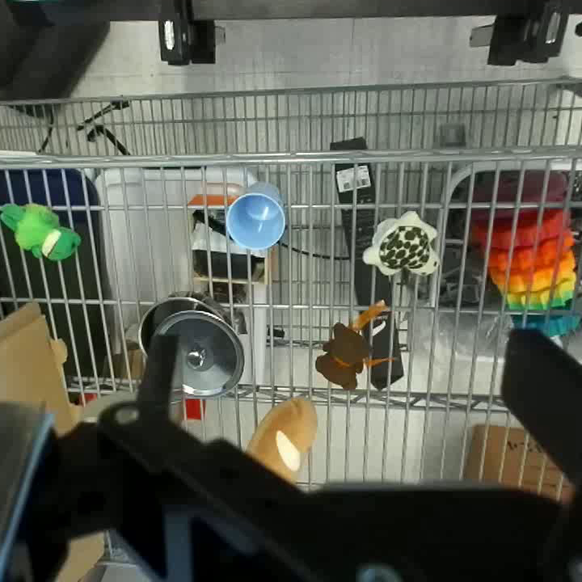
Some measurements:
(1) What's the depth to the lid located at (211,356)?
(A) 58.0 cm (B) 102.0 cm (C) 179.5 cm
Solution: A
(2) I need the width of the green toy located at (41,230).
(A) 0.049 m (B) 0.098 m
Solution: A
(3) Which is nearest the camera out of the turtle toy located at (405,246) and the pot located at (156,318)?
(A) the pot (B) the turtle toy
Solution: B
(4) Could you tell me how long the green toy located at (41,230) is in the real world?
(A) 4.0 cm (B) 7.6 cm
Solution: B
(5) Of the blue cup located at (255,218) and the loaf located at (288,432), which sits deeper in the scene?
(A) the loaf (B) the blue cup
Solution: A
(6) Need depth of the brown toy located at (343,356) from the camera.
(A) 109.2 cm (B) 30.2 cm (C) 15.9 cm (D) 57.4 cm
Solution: D
